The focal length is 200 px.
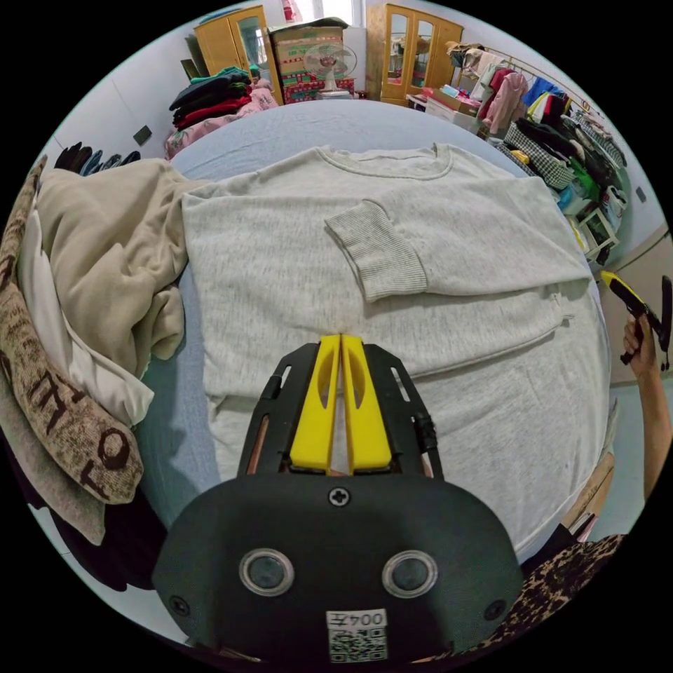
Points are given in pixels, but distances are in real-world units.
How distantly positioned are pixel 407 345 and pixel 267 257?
148mm

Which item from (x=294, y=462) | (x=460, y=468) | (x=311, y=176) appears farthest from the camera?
(x=311, y=176)

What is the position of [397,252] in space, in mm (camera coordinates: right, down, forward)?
(53, -81, 162)

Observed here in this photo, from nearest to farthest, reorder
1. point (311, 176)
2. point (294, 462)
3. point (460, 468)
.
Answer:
point (294, 462), point (460, 468), point (311, 176)

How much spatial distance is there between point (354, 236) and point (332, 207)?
0.053m

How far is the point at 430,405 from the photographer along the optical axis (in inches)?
5.96

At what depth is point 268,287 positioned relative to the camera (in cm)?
16.1

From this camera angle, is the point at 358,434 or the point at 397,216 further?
the point at 397,216

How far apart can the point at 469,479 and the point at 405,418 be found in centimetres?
15.7

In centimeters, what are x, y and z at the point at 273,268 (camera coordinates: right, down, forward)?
(-5.9, -6.7, 16.5)

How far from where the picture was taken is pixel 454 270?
0.160 meters

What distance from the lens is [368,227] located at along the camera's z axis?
16.8cm

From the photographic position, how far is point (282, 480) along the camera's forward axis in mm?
49

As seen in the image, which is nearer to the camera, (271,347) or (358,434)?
(358,434)

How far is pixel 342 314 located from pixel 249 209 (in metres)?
0.160

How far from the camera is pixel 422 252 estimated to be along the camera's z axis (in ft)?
0.535

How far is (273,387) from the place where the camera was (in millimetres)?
85

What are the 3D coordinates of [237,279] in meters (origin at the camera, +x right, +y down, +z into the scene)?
(-0.091, -0.057, 0.159)

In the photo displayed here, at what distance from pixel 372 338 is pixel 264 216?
0.171m

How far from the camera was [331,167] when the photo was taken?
20.4 cm

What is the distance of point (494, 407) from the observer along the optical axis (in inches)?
5.79

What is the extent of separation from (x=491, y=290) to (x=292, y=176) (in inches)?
10.79
